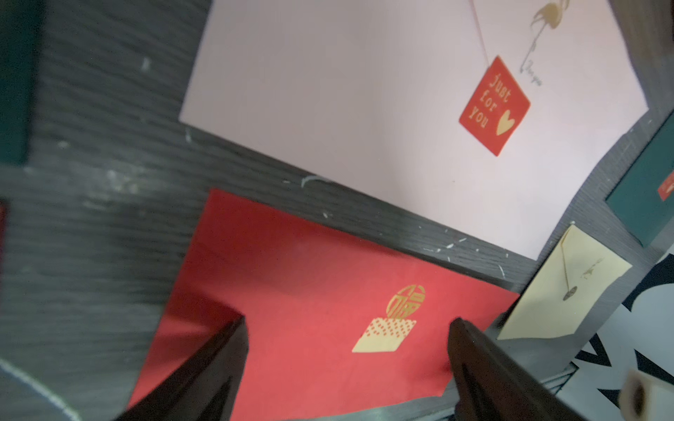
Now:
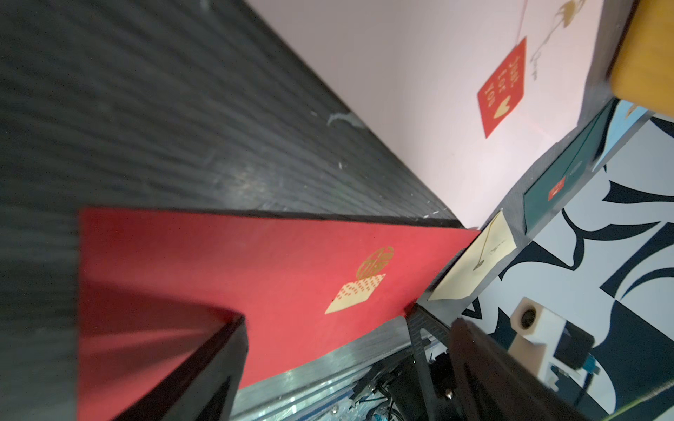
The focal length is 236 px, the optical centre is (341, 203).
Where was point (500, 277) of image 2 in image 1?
[627, 306]
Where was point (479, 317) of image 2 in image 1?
[606, 363]
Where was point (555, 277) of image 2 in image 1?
out of view
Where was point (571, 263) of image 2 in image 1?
out of view
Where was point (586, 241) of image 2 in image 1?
out of view
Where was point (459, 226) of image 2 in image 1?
[500, 250]
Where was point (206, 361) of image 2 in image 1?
on the gripper
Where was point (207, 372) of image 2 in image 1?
on the gripper
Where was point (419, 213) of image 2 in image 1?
[431, 243]
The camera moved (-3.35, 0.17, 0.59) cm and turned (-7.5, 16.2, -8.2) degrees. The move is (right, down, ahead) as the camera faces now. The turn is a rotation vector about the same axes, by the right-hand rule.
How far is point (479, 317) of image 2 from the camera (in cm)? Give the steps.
In image 1: (606, 363)
Lens distortion: small, but non-square pixels can throw off triangulation
Depth by eye ≈ 58.5 cm
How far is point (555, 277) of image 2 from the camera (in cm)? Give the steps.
In image 1: out of view, so can't triangulate
Depth by eye ≈ 52.4 cm
